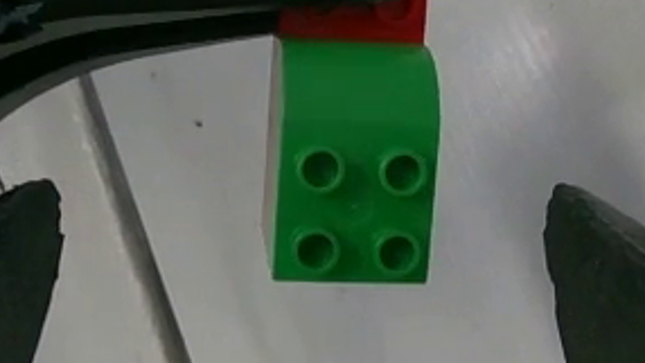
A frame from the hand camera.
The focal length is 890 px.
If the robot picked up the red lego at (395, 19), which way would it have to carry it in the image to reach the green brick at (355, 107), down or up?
down

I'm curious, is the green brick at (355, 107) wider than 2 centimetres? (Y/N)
Y

